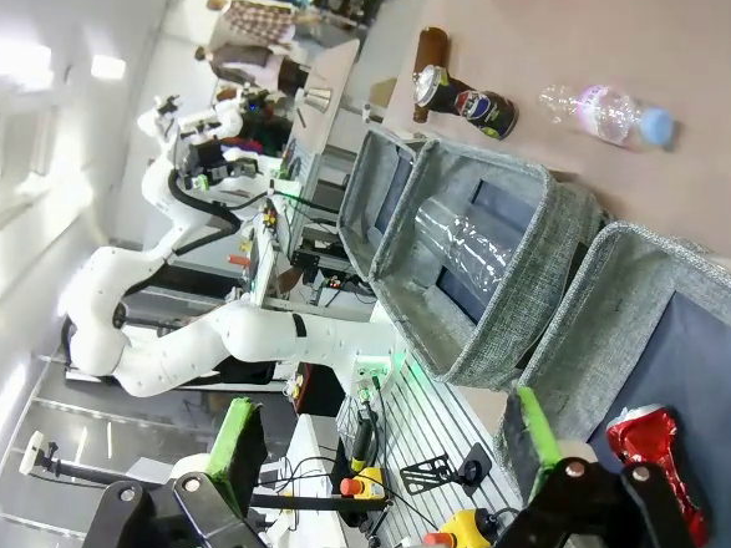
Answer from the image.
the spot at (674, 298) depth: 11.8 inches
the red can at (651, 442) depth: 10.5 inches
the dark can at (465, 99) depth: 21.5 inches
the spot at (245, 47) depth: 167.3 inches
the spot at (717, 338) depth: 10.1 inches
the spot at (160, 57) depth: 173.2 inches
